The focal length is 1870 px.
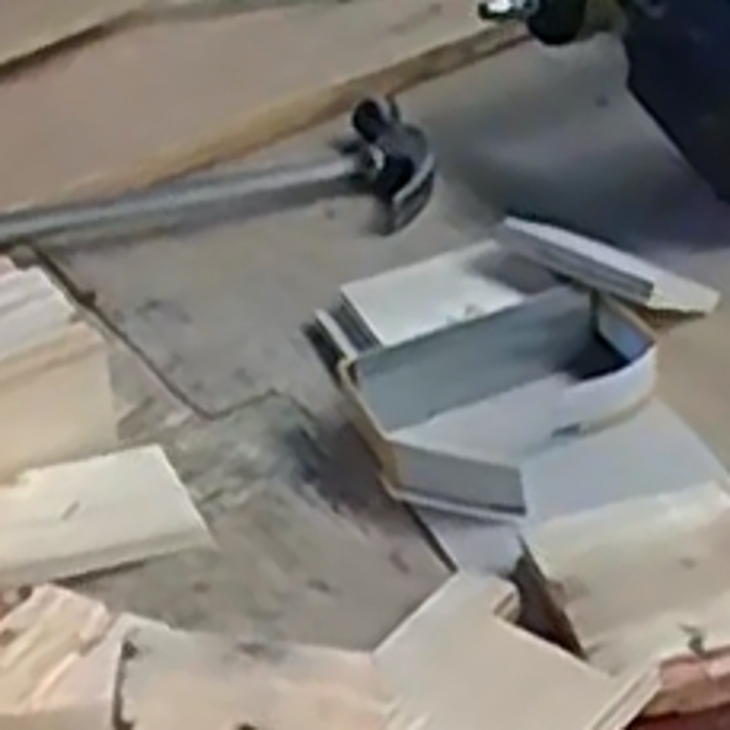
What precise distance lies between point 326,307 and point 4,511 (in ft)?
0.61

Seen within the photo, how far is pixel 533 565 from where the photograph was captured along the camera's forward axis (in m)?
0.72

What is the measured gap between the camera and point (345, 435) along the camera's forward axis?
80.6 centimetres

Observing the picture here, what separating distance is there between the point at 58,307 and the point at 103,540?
100 millimetres

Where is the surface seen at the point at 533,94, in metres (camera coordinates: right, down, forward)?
(0.092, -0.148, 1.019)

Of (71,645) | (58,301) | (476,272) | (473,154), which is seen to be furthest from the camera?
(473,154)

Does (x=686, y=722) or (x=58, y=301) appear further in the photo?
(x=58, y=301)

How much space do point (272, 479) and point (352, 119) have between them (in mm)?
262

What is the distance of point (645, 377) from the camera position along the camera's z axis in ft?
2.58

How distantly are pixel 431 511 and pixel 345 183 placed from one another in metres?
0.24

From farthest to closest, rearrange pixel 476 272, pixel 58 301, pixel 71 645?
pixel 476 272
pixel 58 301
pixel 71 645

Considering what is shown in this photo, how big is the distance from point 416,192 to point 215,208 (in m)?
0.10

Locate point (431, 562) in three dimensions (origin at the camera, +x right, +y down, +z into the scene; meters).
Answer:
(0.026, 0.077, 0.741)

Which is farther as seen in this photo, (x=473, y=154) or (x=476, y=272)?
(x=473, y=154)

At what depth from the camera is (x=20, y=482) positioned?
2.534 feet

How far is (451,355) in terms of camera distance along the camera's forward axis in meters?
0.82

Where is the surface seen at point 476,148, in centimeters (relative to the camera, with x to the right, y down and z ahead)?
(5.9, -11.4, 98.0)

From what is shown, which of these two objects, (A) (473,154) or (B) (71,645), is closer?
(B) (71,645)

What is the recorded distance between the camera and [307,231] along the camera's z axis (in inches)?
36.51

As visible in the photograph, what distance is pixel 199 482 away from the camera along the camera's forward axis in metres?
0.80

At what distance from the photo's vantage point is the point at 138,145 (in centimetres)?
96.1

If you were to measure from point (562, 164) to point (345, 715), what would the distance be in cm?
44.0

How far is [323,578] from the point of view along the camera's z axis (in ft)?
2.40
